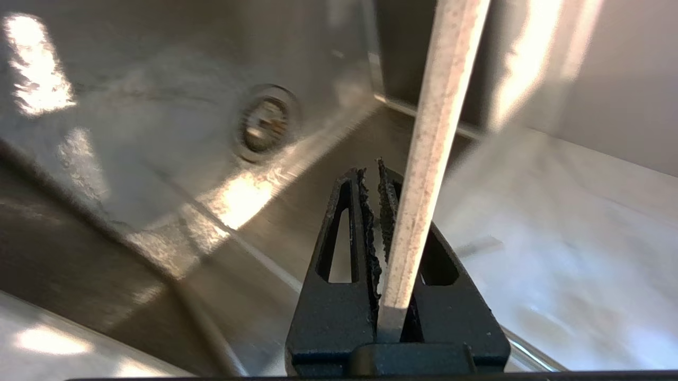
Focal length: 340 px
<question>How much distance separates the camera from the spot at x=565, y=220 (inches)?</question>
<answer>21.4 in</answer>
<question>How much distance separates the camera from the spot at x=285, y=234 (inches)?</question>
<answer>19.9 in</answer>
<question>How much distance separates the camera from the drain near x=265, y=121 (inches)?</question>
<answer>19.3 in</answer>
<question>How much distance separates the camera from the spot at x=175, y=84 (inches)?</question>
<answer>15.0 in</answer>
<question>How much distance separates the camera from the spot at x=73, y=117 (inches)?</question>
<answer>12.8 in</answer>
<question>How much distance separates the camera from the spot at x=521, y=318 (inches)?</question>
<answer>18.2 in</answer>
